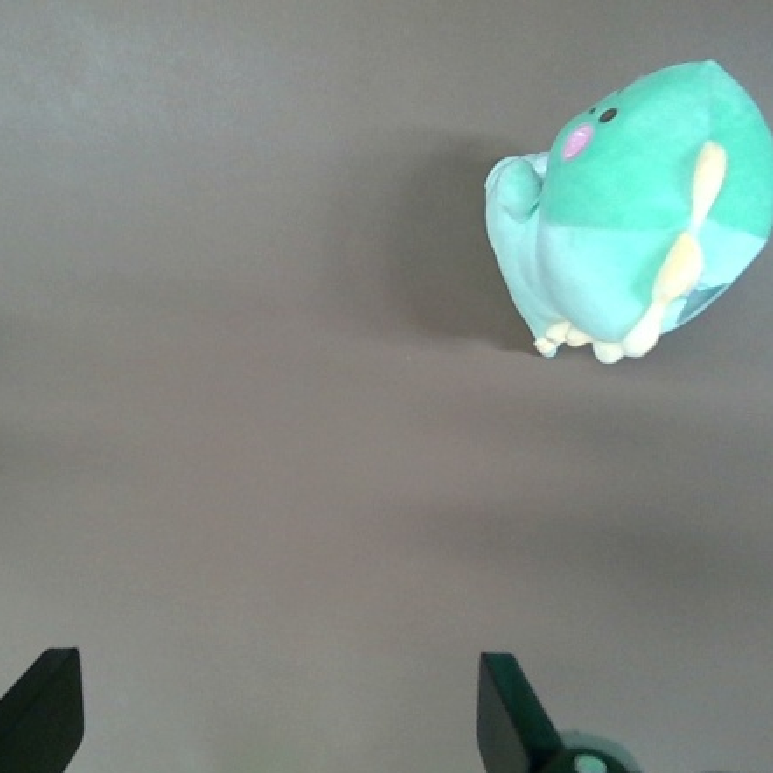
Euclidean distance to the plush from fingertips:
249 mm
